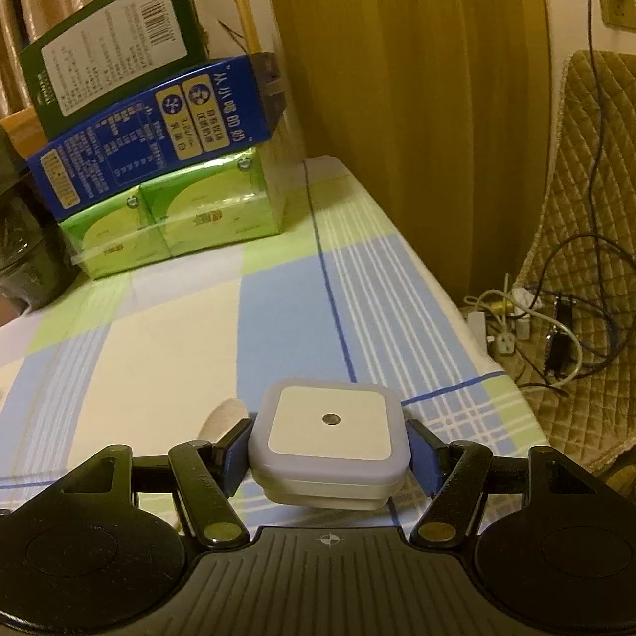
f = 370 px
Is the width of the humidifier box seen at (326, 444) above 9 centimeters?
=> no
